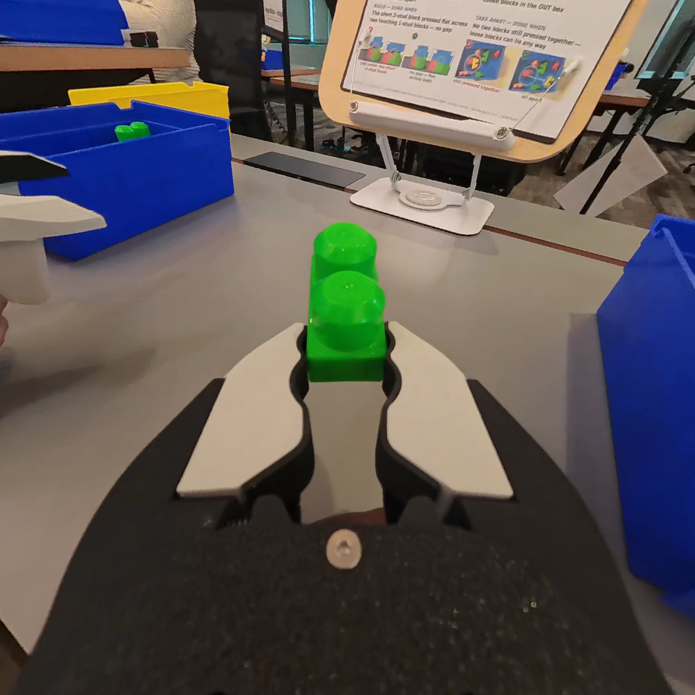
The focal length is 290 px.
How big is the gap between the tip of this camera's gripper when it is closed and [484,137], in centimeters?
33.9

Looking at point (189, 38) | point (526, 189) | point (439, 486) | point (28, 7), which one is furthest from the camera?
point (526, 189)

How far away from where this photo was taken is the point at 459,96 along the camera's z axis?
35.0 centimetres

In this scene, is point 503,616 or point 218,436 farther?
point 218,436

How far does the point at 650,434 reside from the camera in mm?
179

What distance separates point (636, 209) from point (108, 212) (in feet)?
12.368

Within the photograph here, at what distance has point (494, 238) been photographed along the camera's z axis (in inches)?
17.34

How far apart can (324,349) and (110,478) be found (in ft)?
0.576

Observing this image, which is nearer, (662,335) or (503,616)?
(503,616)

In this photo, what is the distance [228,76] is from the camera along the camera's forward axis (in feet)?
4.321

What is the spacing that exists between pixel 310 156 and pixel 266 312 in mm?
570

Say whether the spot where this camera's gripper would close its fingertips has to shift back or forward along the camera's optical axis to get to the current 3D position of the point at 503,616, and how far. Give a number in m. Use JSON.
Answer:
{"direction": "back", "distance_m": 0.101}

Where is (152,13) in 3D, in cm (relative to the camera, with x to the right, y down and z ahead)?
(-55.4, -95.2, 83.1)

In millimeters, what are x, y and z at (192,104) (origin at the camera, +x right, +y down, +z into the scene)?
(-322, -505, 606)

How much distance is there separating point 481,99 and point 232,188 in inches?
15.08

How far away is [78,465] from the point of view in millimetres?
185

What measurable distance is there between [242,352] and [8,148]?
18.13 inches

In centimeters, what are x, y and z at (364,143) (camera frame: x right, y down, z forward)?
(20.2, -244.8, 349.3)

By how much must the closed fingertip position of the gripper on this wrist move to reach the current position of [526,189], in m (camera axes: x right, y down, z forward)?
(1.725, -1.516, 2.672)

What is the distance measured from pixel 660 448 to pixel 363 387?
183mm

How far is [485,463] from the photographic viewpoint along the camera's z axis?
0.221 feet

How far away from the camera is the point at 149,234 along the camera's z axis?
392 millimetres

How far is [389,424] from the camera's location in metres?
0.077

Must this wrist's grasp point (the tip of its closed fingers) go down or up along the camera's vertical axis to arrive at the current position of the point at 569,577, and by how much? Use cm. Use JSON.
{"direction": "down", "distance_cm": 4.8}

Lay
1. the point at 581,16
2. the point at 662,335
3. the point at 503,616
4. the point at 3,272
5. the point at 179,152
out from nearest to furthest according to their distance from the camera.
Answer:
the point at 503,616 → the point at 3,272 → the point at 662,335 → the point at 581,16 → the point at 179,152

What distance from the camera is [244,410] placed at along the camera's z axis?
8.1 centimetres

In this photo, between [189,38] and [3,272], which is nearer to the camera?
[3,272]
